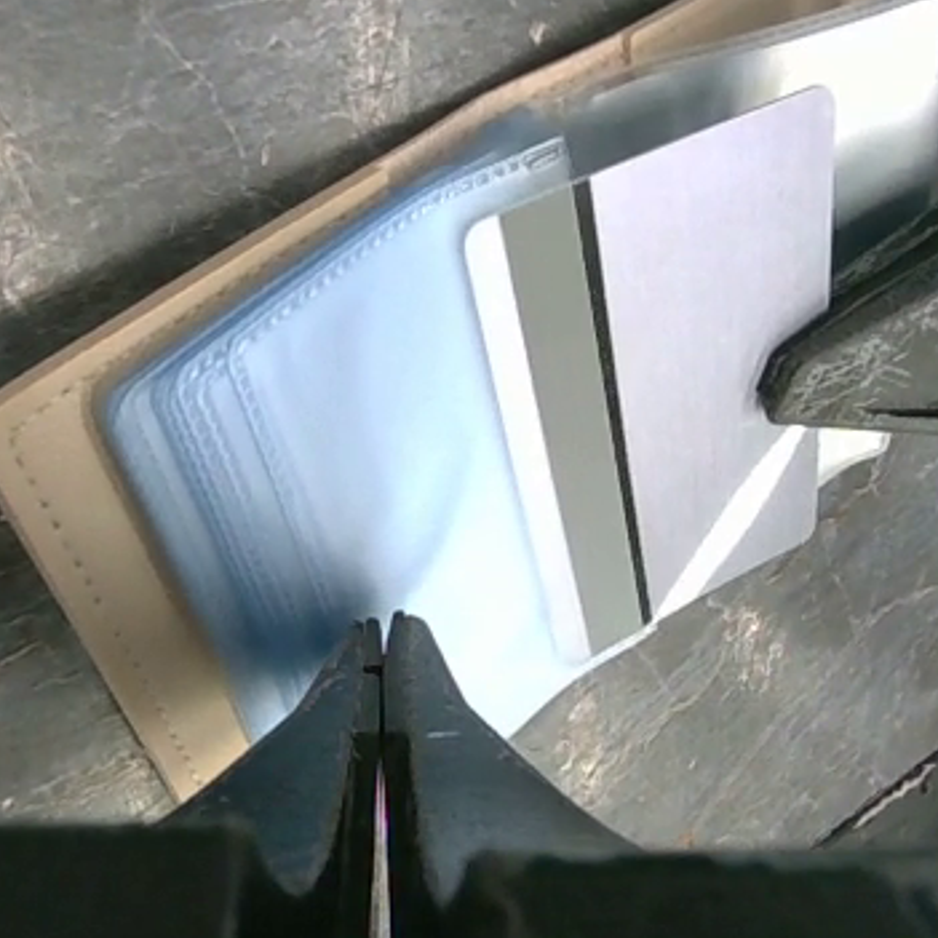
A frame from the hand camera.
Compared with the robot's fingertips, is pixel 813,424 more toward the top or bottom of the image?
Top
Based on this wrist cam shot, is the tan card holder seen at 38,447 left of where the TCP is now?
Yes
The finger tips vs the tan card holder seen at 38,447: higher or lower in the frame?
Lower
